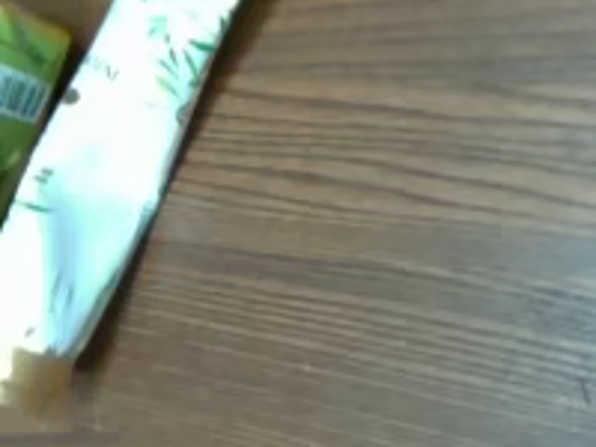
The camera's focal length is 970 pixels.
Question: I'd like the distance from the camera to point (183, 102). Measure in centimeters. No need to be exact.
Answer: 40 cm.

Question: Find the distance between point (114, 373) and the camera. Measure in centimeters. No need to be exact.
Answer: 44 cm.

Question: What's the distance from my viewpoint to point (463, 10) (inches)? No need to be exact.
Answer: 15 in.

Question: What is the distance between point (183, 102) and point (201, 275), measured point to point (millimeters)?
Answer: 75 mm.

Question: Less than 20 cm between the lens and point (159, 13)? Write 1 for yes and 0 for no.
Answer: 0

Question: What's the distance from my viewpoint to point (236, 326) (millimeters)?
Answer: 409 mm.

